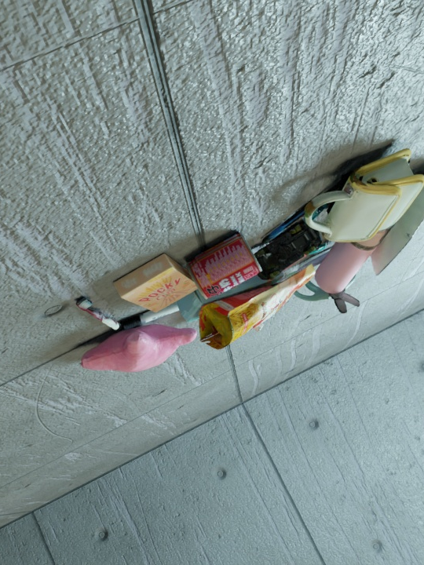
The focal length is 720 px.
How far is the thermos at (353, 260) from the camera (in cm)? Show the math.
Opposite edges: (381, 231), (331, 294)
Physical span across the line of sight ≈ 14.6 cm
Span in the image = √((381 − 331)² + (294 − 231)²) = 80 px
Distance from the camera = focal length × physical span / span in the image = 720 × 14.6 / 80 = 131.4 cm
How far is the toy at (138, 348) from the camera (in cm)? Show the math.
Opposite edges: (80, 362), (196, 334)
Physical span across the line of sight ≈ 20.4 cm
Span in the image = √((196 − 80)² + (362 − 334)²) = 119 px
Distance from the camera = focal length × physical span / span in the image = 720 × 20.4 / 119 = 123.4 cm
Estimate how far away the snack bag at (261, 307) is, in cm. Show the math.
Opposite edges: (199, 320), (313, 276)
Physical span across the line of sight ≈ 20.0 cm
Span in the image = √((313 − 199)² + (320 − 276)²) = 122 px
Distance from the camera = focal length × physical span / span in the image = 720 × 20.0 / 122 = 118.0 cm
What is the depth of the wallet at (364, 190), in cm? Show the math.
Opposite edges: (326, 217), (420, 178)
Physical span across the line of sight ≈ 15.7 cm
Span in the image = √((420 − 326)² + (217 − 178)²) = 102 px
Distance from the camera = focal length × physical span / span in the image = 720 × 15.7 / 102 = 110.8 cm
